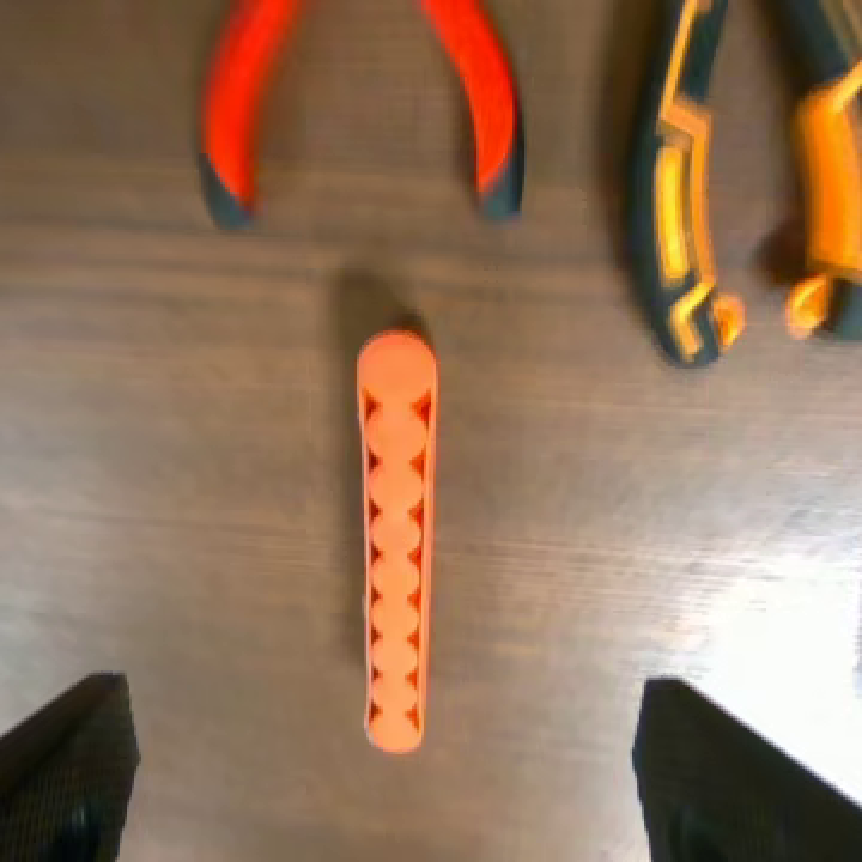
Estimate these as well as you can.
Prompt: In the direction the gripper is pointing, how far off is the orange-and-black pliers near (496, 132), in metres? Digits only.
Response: 0.115

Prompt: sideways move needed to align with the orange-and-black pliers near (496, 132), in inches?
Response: 1.0 right

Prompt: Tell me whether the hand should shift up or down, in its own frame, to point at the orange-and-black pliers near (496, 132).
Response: up

